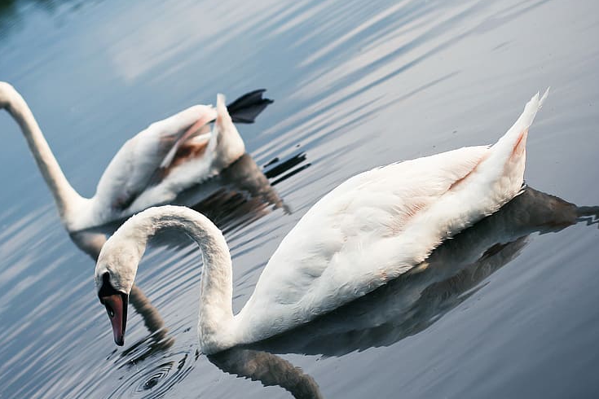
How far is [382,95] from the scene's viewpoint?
32.9ft

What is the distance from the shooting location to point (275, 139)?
34.9 feet

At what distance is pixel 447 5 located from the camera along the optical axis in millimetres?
11844

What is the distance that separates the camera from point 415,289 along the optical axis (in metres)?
6.24

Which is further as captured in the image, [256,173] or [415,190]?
[256,173]

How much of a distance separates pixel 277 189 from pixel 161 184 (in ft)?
7.29

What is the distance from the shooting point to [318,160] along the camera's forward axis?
922 cm

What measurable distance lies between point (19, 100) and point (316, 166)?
482 cm

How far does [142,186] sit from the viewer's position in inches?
428

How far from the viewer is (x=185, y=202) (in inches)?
417

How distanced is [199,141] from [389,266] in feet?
17.5

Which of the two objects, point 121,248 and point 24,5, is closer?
point 121,248

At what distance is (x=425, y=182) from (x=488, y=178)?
16.8 inches

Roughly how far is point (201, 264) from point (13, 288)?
288 cm

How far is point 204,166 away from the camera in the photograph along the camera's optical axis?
10772mm

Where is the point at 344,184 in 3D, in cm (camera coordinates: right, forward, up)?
(32, 663, 11)

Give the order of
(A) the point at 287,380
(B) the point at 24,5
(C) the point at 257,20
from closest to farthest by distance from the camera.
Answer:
(A) the point at 287,380 → (C) the point at 257,20 → (B) the point at 24,5

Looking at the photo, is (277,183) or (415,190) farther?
(277,183)

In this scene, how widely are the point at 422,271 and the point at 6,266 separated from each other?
248 inches

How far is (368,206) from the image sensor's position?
6304 millimetres

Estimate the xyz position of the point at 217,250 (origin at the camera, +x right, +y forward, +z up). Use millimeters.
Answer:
(-603, 6704, -373)

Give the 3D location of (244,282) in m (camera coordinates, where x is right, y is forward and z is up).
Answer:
(-0.45, 7.50, -0.68)

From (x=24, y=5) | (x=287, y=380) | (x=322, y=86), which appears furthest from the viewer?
(x=24, y=5)
